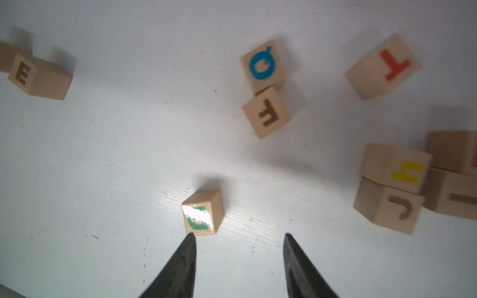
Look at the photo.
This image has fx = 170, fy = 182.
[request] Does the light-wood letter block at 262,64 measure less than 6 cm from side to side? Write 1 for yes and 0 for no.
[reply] 1
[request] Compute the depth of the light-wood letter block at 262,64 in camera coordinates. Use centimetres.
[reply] approximately 13.4 cm
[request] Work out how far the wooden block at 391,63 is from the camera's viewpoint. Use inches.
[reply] approximately 4.8 in
